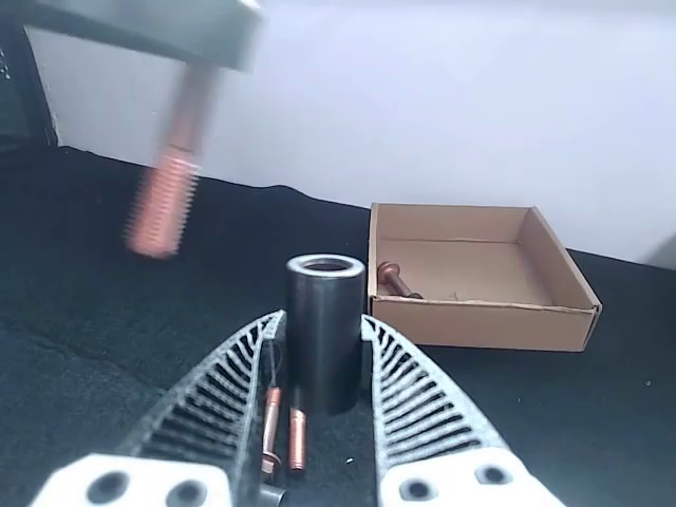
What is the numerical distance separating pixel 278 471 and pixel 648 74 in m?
0.393

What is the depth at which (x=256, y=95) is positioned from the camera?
51.1cm

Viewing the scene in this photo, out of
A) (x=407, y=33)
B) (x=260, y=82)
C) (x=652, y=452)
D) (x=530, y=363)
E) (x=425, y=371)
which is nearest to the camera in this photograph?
(x=425, y=371)

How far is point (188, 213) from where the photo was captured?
0.518 meters

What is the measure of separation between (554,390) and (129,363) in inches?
11.14

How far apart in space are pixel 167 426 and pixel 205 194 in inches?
19.74

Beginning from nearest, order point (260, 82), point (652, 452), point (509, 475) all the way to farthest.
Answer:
point (509, 475), point (652, 452), point (260, 82)

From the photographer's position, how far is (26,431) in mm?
277

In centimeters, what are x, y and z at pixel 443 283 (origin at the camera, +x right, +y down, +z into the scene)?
(7.9, 2.5, 40.3)

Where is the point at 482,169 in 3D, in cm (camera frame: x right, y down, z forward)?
(12.7, -8.0, 45.5)

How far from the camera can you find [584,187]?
1.405 feet

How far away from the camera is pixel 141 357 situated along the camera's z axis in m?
0.331

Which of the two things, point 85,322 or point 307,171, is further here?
point 307,171

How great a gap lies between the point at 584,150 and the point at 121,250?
429 millimetres

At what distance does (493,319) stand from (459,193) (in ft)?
0.610

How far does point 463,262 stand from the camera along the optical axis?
1.409ft

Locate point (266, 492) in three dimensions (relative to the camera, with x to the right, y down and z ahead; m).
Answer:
(-0.041, 0.120, 0.240)

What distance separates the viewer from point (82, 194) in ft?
1.822

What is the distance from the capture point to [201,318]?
0.368 meters

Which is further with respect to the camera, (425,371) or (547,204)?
(547,204)

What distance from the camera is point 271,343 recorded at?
0.118 meters

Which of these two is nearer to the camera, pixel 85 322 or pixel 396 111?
pixel 85 322

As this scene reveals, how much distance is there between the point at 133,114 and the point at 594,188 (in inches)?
20.48
